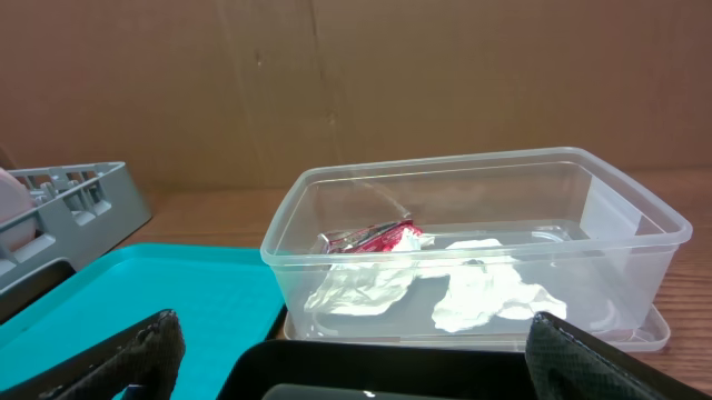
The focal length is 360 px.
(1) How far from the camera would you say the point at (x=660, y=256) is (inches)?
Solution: 10.0 inches.
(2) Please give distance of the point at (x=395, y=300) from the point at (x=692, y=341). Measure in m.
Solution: 0.236 meters.
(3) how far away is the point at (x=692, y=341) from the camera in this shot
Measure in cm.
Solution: 28.4 centimeters.
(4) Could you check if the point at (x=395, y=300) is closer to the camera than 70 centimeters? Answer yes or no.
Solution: Yes.
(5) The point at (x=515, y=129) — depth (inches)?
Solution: 22.2 inches.
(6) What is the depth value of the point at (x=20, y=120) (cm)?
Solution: 72.8 centimeters.
